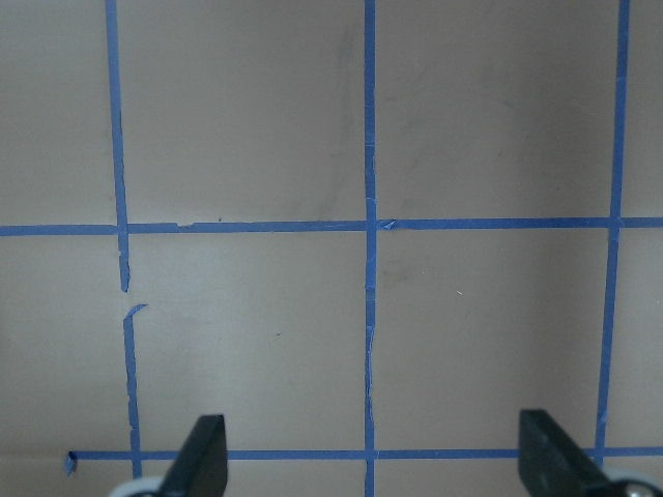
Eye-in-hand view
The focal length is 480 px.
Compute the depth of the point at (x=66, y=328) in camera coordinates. Depth: 48 cm.
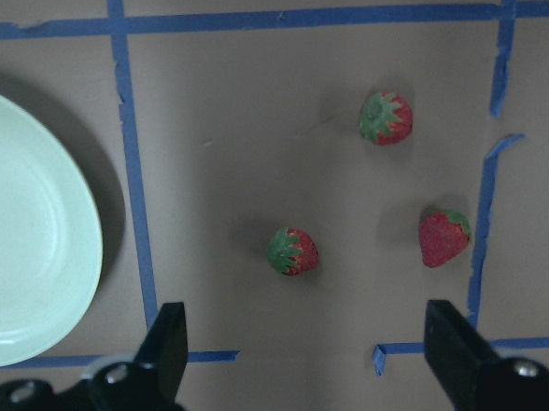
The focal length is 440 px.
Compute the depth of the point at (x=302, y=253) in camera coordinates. Depth: 28 cm.
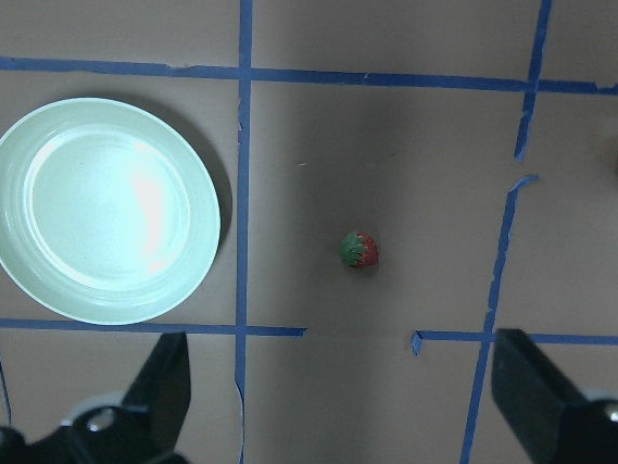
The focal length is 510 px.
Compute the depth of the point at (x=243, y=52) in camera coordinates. Depth: 41 cm.
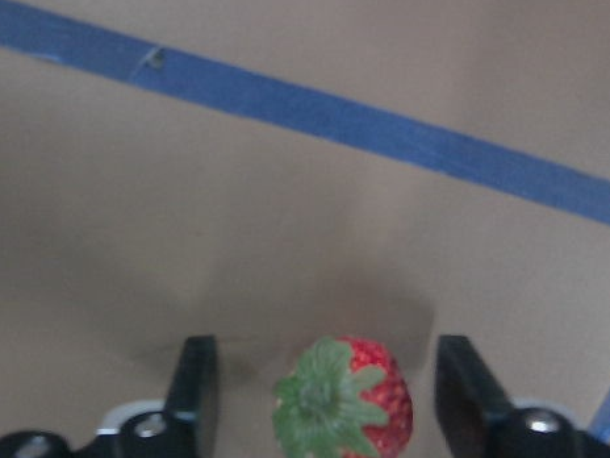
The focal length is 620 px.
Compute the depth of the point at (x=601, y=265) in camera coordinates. Depth: 15 cm.
